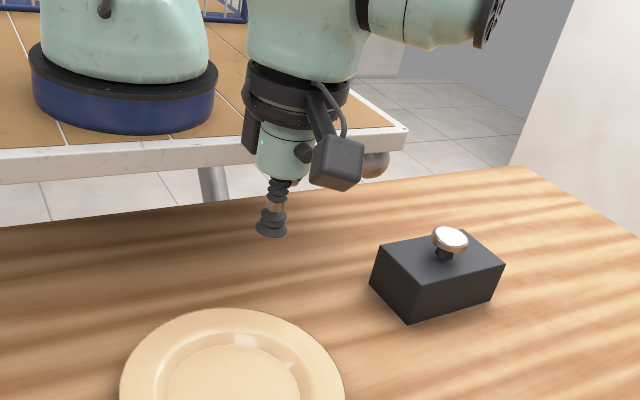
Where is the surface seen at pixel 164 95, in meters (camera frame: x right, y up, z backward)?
(-0.136, 0.091, -0.499)

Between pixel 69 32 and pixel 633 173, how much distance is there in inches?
94.58

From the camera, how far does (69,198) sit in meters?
2.114

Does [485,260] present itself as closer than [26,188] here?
Yes

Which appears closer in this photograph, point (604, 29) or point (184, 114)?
point (184, 114)

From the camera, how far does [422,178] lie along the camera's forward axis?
1.005 metres

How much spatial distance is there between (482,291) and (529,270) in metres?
0.146

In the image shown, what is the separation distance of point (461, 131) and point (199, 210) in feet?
9.901

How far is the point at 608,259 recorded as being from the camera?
0.883 meters

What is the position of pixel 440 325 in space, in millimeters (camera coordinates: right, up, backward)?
(140, -146, -666)

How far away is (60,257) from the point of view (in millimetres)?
639

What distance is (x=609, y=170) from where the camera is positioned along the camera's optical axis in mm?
2438

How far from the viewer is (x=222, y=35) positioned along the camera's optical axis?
840mm

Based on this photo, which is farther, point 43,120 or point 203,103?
point 203,103

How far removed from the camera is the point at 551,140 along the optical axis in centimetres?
265.7

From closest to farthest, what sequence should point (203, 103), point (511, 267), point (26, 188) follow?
point (203, 103) → point (511, 267) → point (26, 188)

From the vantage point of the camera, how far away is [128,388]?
486 millimetres

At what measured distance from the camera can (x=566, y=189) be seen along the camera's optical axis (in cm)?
262.0

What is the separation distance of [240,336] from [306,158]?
0.262m

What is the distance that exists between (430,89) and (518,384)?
3.807 meters

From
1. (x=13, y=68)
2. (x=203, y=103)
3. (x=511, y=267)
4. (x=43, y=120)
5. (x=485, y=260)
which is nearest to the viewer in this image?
(x=43, y=120)

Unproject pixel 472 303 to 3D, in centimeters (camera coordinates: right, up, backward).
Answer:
(18.8, -12.7, -70.5)

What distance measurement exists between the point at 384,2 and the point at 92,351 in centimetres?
41.7
